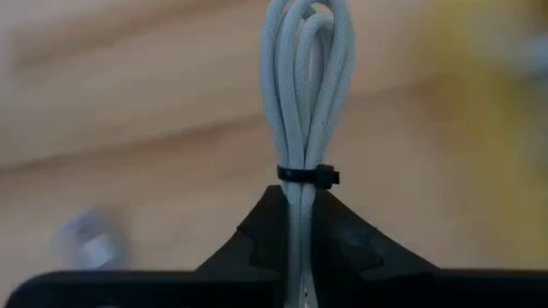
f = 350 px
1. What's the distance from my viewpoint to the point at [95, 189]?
0.239m
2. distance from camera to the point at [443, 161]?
0.214m
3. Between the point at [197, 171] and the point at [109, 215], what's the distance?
0.071m
